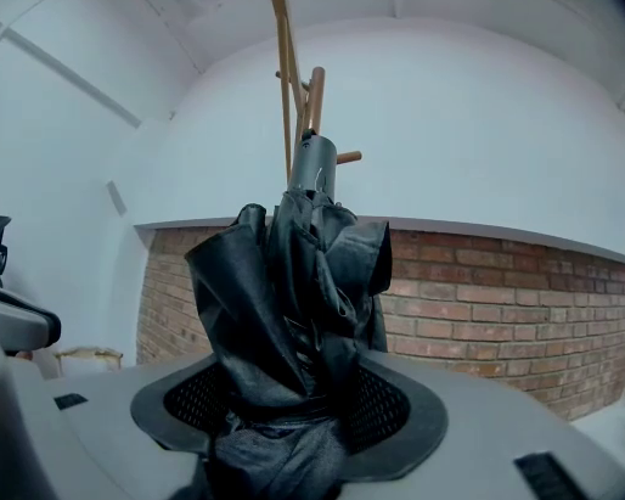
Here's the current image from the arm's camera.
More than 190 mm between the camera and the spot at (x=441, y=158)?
yes
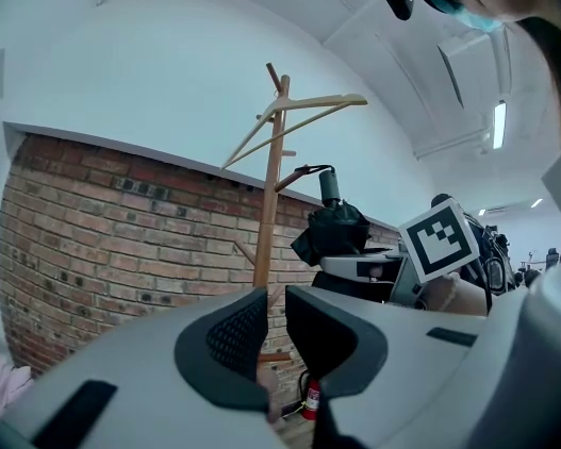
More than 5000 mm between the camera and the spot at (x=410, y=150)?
no
